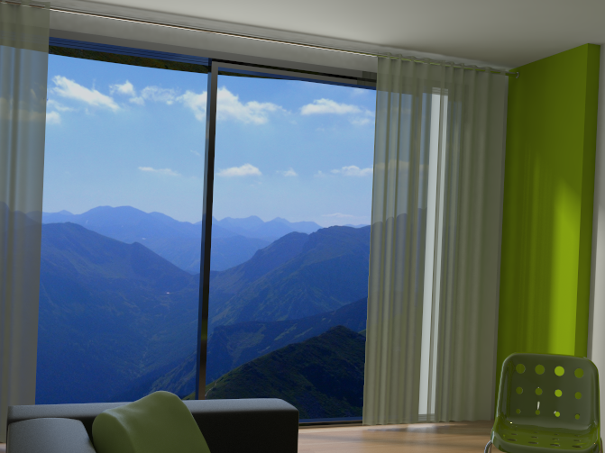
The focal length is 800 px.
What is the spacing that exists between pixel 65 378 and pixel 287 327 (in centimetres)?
311

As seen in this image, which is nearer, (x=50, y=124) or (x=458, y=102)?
(x=458, y=102)

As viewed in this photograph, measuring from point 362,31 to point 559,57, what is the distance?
139cm

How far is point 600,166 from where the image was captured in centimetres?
512

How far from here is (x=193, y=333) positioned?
11.4 metres

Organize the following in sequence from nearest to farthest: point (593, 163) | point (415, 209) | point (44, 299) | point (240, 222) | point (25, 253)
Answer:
point (25, 253), point (593, 163), point (415, 209), point (44, 299), point (240, 222)

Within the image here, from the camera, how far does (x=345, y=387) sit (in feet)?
37.6

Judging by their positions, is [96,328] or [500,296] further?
[96,328]

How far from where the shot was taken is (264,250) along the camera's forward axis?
11568mm

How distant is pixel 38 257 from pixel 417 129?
2.65m

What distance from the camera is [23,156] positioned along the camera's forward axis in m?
4.73

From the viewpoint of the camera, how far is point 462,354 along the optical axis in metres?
5.68

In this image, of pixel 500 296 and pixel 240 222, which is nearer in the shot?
pixel 500 296

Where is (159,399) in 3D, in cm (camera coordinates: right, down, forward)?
(-48, 59, 270)

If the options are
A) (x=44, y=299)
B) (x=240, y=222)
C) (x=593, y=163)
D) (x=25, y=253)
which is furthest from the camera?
(x=240, y=222)

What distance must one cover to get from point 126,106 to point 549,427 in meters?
8.69

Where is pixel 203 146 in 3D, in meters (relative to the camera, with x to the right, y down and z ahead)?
(-1.40, -1.14, 11.49)

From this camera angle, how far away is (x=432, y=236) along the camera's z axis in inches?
221

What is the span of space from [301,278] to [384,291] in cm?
609

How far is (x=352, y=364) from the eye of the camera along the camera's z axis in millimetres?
11470

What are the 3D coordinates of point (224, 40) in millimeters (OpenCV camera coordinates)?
(-507, -1210, 5277)

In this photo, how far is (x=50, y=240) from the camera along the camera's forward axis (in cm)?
1078

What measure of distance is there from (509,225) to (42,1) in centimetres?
350
